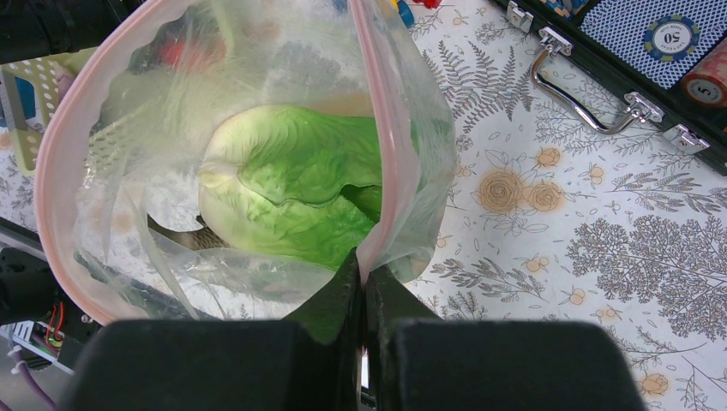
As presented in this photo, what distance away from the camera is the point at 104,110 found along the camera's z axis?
0.458ft

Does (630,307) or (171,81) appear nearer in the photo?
(171,81)

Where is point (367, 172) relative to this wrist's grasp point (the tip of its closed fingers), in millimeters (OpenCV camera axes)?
(1, -36, 23)

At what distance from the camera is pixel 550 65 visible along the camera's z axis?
0.365 m

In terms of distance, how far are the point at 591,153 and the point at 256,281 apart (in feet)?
1.083

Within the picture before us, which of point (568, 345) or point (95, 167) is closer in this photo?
point (568, 345)

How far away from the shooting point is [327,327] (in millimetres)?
72

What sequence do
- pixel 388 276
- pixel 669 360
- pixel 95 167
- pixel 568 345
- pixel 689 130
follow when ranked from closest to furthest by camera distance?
1. pixel 568 345
2. pixel 388 276
3. pixel 95 167
4. pixel 689 130
5. pixel 669 360

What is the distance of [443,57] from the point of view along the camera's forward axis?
1.293 ft

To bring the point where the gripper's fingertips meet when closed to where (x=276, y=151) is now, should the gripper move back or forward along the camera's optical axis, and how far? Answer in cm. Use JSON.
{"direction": "forward", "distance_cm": 2.6}

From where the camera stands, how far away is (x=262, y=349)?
0.106 feet

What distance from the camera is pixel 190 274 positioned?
0.176 metres

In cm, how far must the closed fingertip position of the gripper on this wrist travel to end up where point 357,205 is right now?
3.4

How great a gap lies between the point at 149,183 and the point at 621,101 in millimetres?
395

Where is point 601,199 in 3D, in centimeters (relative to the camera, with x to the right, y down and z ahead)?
(22.0, -1.0, 34.6)

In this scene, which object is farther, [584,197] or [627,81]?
[584,197]

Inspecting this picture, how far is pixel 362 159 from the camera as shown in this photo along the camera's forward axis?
173 millimetres

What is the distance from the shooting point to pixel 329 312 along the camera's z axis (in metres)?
0.082

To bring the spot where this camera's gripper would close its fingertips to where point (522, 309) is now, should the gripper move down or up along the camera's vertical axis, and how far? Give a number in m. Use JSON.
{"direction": "down", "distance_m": 0.078}

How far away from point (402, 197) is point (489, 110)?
1.011 feet

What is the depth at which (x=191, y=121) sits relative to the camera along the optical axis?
17.0 cm

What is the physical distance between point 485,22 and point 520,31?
0.121 ft

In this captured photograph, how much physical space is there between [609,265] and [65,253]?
1.295ft

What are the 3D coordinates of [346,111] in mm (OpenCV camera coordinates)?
(-10, -49, 184)

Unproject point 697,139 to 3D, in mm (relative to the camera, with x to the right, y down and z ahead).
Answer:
(269, -58, 299)

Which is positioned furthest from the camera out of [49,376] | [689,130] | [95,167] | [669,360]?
[49,376]

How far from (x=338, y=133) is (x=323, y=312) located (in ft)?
0.365
